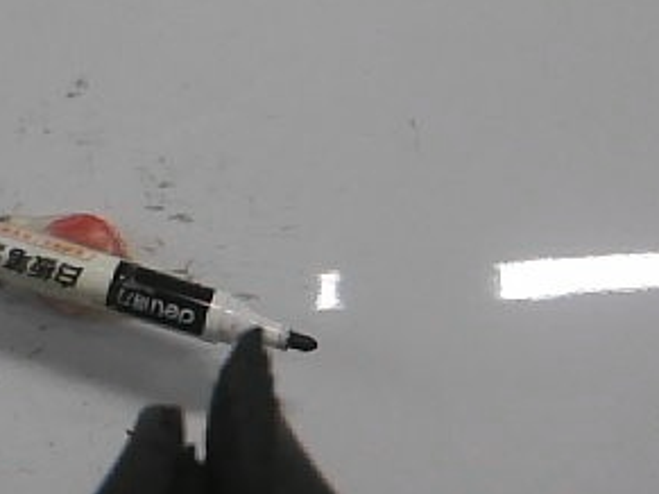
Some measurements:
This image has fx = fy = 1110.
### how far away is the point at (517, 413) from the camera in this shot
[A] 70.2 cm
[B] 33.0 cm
B

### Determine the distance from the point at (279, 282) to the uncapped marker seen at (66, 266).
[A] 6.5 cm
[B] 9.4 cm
A

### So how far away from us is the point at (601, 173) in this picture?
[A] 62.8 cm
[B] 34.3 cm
B

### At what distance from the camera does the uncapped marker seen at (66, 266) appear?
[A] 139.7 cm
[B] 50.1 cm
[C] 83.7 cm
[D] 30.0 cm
D

